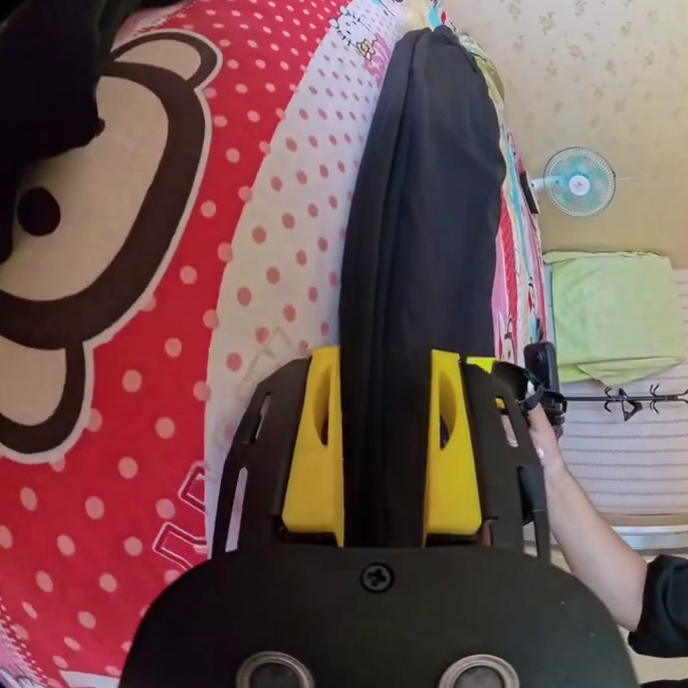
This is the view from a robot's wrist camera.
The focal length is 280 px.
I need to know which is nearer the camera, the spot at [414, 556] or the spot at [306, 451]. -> spot at [414, 556]
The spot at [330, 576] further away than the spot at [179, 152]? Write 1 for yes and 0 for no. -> 0
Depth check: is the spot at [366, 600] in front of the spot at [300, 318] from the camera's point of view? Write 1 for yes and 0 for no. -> 1
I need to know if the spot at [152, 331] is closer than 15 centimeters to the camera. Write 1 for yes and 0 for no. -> 1
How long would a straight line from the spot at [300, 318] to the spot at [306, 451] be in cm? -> 5.6
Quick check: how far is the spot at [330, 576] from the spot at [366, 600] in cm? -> 0.8
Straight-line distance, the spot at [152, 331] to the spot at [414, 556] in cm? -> 9.0
